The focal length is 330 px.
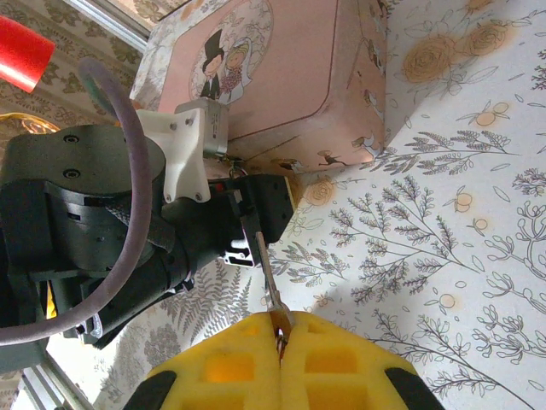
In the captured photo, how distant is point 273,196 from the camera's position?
273 millimetres

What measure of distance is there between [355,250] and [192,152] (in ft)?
0.485

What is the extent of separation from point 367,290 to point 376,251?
3.1cm

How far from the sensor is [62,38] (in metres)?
0.691

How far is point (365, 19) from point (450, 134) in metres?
0.118

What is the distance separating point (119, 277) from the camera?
0.134 metres

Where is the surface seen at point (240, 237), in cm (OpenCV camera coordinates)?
(-2.6, 2.5, 24.9)

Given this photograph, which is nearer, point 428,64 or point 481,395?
point 481,395

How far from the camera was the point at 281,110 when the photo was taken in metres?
0.247

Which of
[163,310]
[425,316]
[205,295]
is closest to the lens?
[425,316]

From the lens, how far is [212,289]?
367 millimetres

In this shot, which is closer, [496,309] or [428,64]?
[496,309]

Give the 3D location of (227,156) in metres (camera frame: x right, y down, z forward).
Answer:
(-0.043, -0.042, 0.295)

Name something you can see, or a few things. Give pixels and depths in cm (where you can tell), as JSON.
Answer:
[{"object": "pink picture box", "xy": [281, 77], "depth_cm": 25.7}, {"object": "key", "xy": [266, 273]}]

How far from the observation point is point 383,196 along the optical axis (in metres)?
0.268

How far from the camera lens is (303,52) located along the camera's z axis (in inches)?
9.79

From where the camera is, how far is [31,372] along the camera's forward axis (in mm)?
629

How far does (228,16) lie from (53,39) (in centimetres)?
54.9
